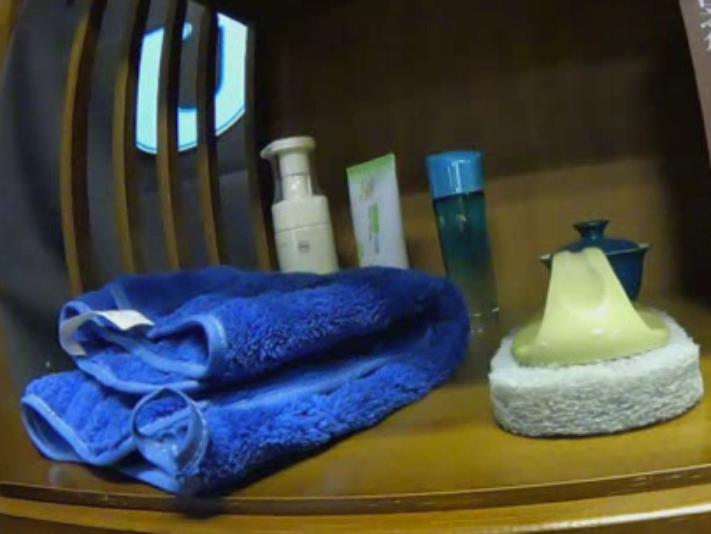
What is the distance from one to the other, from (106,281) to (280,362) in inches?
7.89

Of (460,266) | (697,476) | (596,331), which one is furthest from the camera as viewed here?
(460,266)

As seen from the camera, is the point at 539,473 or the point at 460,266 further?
the point at 460,266

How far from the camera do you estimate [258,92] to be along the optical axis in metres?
0.556

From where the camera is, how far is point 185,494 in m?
0.174

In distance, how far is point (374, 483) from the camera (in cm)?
15.7

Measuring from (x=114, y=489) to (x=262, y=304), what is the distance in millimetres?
101

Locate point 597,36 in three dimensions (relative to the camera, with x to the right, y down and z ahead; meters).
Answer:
(0.186, -0.243, 0.442)

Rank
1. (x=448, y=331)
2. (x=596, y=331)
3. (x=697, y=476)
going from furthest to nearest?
(x=448, y=331) > (x=596, y=331) > (x=697, y=476)

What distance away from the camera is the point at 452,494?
138mm

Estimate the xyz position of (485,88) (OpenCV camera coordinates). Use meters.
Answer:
(0.101, -0.183, 0.483)

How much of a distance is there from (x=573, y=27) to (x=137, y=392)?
0.462m

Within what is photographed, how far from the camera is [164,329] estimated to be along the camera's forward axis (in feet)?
0.820

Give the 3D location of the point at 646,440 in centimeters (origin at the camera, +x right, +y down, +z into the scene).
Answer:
(8.0, 5.6, 14.0)

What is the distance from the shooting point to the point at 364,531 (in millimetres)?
135

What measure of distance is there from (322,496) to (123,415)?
0.315ft

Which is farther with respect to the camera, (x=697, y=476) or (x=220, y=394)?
(x=220, y=394)

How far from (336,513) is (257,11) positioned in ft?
1.778

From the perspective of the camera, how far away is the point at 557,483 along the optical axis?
12.6cm

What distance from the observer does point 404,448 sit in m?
0.183

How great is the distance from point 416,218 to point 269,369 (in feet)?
1.048

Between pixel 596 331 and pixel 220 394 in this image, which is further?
pixel 220 394

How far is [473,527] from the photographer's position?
122 mm
